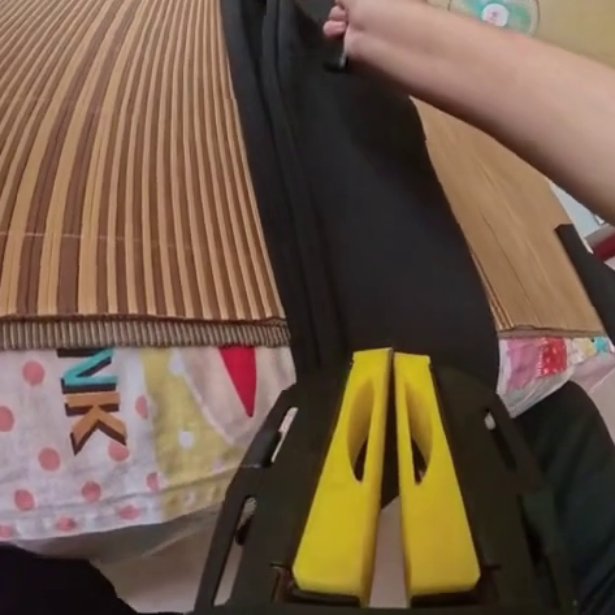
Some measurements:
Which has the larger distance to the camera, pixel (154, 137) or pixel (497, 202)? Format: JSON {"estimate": "pixel (497, 202)"}
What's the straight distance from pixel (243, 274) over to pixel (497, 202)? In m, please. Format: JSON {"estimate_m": 0.633}
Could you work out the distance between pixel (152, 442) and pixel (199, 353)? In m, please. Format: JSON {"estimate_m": 0.049}
